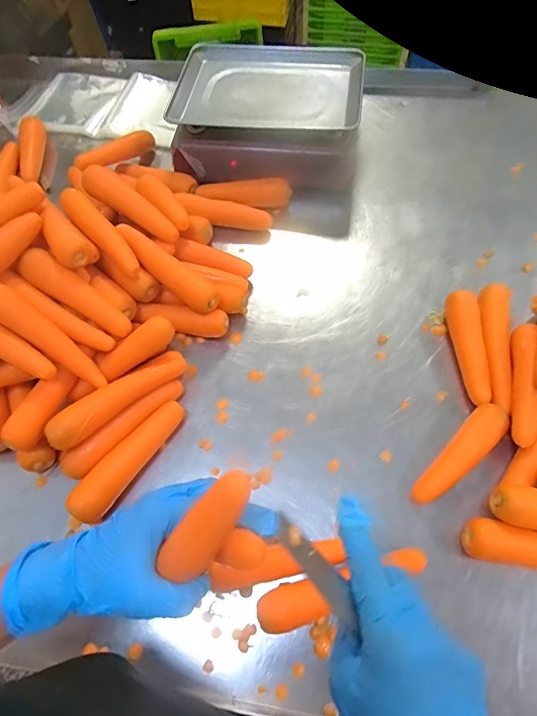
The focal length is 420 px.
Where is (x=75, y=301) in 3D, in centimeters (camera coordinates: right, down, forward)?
(-25.2, -7.3, 54.3)

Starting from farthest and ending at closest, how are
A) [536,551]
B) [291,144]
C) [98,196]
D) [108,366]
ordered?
[291,144] → [98,196] → [108,366] → [536,551]

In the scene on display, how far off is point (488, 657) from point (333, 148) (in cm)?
73.4

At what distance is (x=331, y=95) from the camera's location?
72.7 cm

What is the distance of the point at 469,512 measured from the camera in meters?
0.498

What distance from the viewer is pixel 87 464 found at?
0.519 meters

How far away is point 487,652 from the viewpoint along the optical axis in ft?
1.406

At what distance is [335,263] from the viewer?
2.279 ft

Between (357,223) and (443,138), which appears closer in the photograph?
(357,223)

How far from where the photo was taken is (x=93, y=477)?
50.1 centimetres

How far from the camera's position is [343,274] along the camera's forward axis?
0.681 meters

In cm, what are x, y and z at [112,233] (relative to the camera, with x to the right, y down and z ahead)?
(-22.3, -17.8, 59.6)

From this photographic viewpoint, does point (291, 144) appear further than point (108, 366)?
Yes

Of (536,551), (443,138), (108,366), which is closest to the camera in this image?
(536,551)

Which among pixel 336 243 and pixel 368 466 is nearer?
pixel 368 466

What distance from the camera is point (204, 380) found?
1.940ft

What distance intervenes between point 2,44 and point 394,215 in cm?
103.3

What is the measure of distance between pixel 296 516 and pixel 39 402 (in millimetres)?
344

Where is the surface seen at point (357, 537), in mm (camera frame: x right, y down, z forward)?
(58, 118, 273)

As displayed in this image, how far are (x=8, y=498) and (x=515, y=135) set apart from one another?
1053mm

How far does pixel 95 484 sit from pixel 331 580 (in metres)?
0.351

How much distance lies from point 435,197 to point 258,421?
0.518 meters

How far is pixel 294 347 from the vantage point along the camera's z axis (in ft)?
2.022
